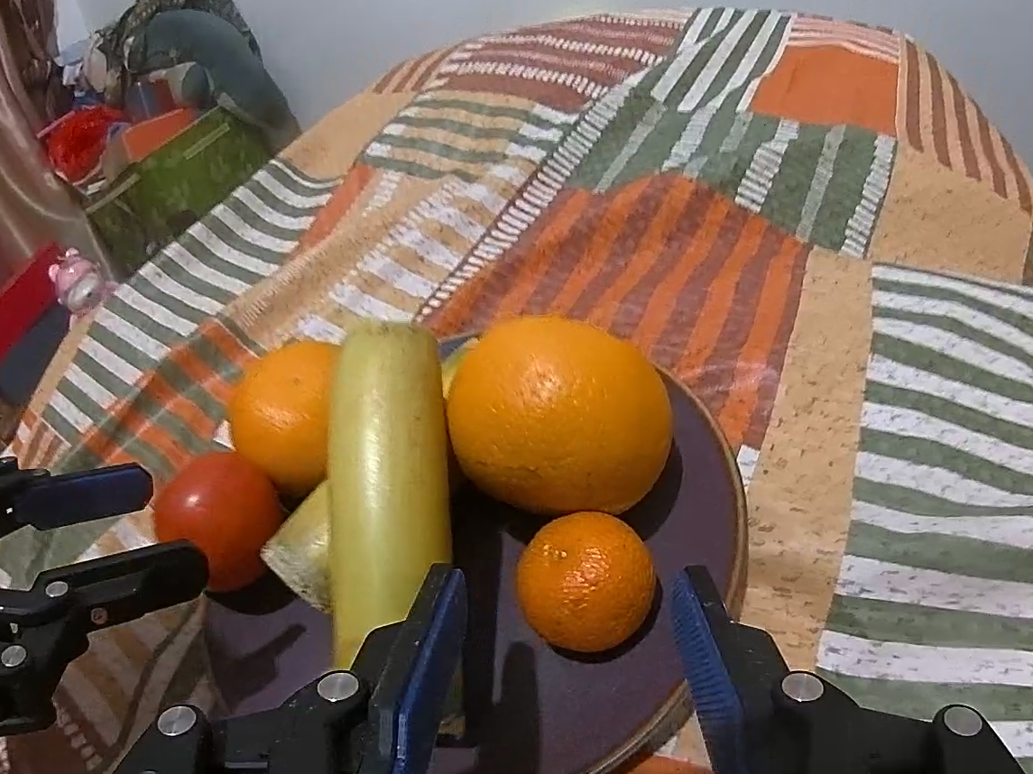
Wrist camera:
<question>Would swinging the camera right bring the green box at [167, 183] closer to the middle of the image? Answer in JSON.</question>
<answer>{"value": "no"}</answer>
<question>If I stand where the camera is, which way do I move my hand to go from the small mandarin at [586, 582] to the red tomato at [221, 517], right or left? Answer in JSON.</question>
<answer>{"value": "left"}</answer>
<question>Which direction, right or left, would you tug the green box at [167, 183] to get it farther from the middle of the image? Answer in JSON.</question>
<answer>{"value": "left"}</answer>
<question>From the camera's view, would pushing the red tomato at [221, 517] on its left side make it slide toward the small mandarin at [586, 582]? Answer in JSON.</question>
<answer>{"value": "yes"}</answer>
